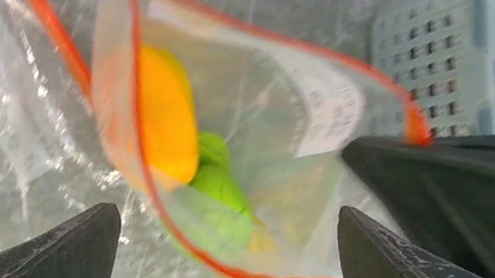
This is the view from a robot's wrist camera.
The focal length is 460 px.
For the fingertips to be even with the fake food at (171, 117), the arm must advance 14.4 centimeters.
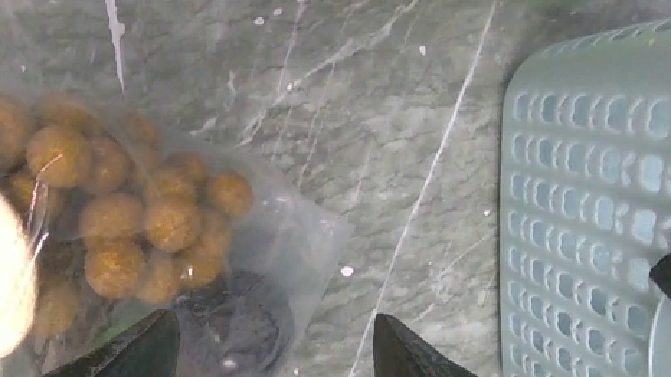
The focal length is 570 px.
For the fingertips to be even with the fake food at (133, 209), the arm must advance 6.5 centimeters.
